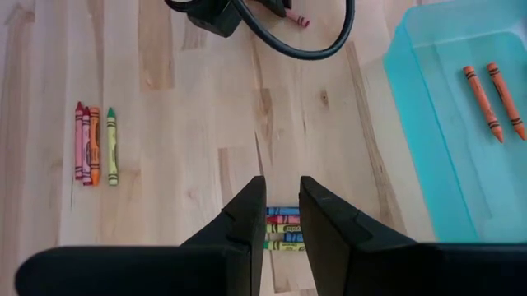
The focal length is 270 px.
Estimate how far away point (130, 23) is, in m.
0.335
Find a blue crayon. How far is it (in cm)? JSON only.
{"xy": [291, 210], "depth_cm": 27.6}
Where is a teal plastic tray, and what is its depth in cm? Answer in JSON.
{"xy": [456, 34], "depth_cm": 31.1}
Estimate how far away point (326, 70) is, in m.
0.314
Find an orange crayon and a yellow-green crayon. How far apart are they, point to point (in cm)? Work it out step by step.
Orange crayon: pixel (469, 70), depth ≈ 30.0 cm
Yellow-green crayon: pixel (110, 118), depth ≈ 30.5 cm
Offset across the image ≈ 41.2 cm
Depth offset = 30.5 - 30.0 = 0.5 cm
Distance = sqrt(offset across the image^2 + depth offset^2) = sqrt(41.2^2 + 0.5^2) = 41.2 cm
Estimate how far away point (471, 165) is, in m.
0.286
